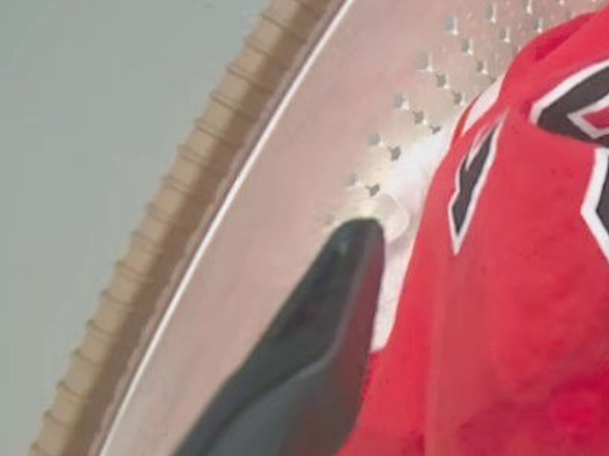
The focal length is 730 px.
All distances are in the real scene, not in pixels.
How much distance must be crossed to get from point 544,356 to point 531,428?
2.3 centimetres

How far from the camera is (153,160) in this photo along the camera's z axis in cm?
36.6

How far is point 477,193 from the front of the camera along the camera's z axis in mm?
148

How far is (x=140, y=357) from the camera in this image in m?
0.178

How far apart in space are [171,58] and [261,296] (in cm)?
20.1

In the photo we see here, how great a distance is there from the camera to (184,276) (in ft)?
0.578

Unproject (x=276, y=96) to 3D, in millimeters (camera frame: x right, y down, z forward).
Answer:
(-6, -29, 168)

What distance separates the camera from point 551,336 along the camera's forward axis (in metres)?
0.135

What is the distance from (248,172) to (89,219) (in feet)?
0.728

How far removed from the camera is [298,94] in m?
0.170

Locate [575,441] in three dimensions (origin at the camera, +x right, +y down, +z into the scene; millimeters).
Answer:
(57, 47, 149)

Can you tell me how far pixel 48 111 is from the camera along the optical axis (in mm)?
396

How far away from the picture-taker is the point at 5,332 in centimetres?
39.2

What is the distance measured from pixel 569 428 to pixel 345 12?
104 millimetres

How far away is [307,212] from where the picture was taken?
197 mm

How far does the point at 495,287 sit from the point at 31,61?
1.067 feet

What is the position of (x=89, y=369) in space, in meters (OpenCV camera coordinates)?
(-0.042, 0.029, 0.171)
